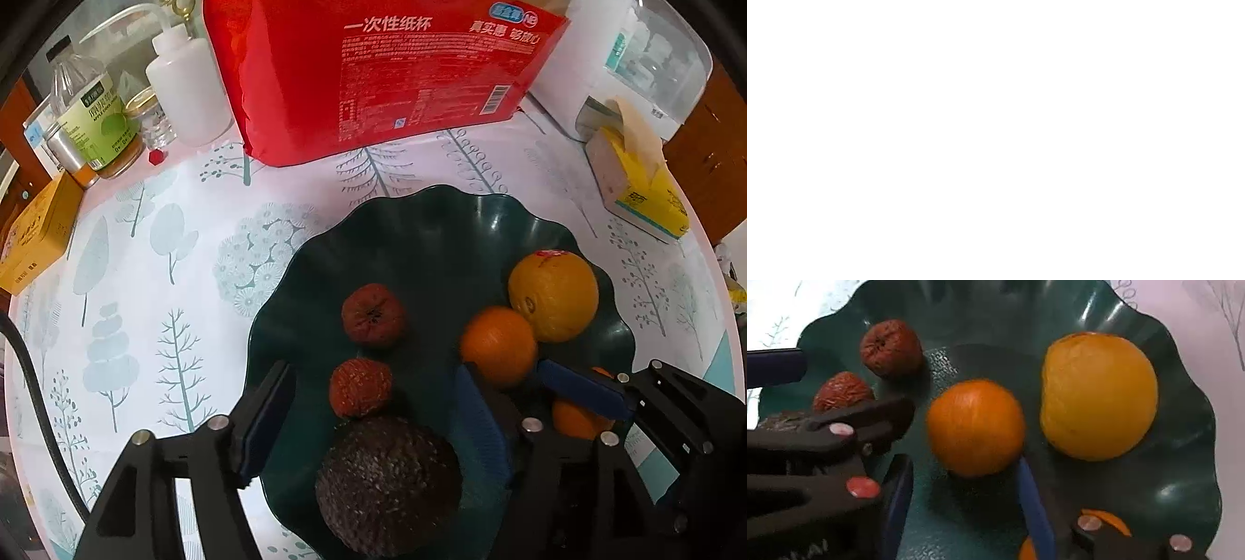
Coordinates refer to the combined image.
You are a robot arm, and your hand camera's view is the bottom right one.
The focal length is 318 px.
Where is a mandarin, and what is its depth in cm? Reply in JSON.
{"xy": [975, 428], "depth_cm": 11.1}
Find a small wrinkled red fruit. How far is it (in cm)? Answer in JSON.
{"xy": [842, 391], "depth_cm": 14.5}
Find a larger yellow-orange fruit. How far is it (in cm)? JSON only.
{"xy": [1099, 396], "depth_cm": 10.6}
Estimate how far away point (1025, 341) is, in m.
0.167
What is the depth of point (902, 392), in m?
0.167
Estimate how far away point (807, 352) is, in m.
0.174
